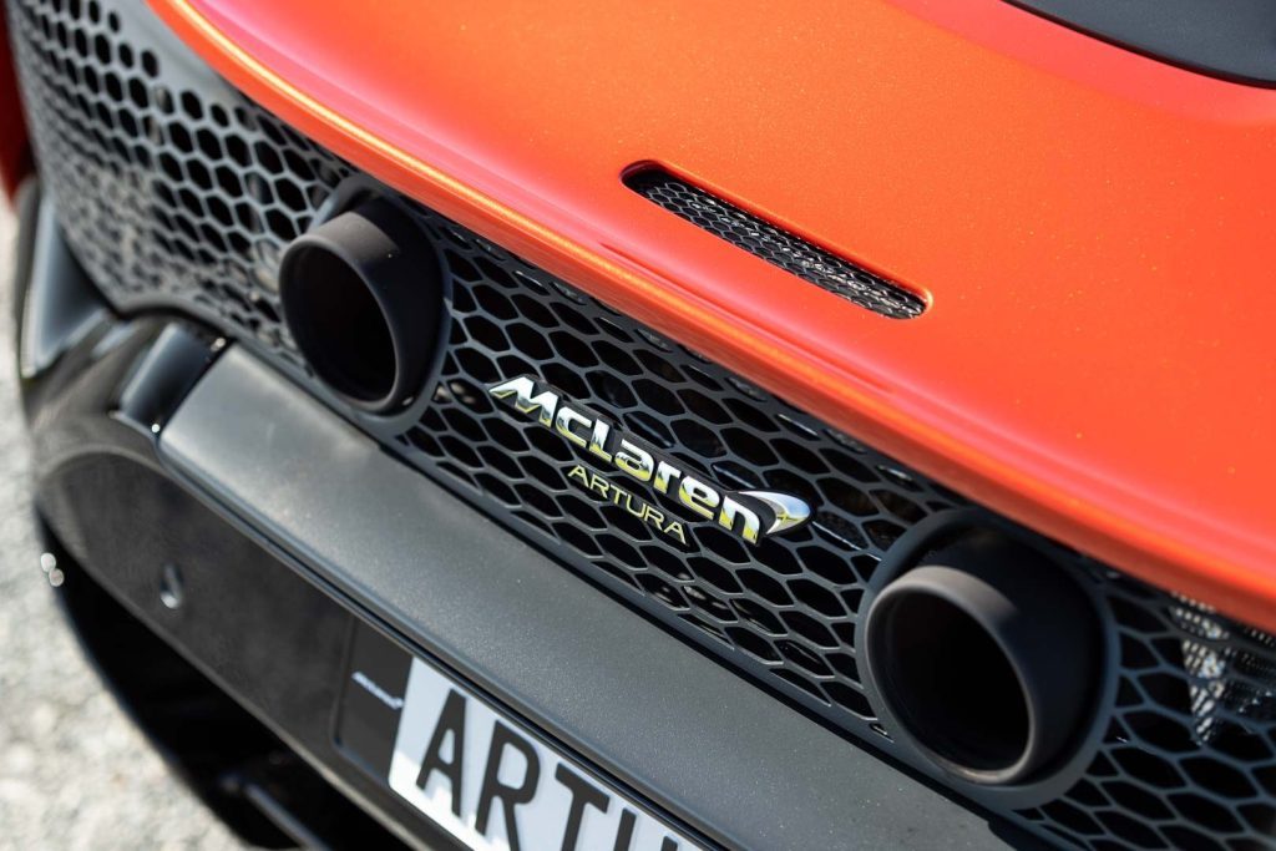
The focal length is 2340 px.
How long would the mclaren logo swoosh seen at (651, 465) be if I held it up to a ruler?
About 0.18 m
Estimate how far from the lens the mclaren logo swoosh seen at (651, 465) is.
About 1.25 m
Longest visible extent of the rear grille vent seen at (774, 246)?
About 0.16 m
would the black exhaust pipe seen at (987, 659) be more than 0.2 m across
No
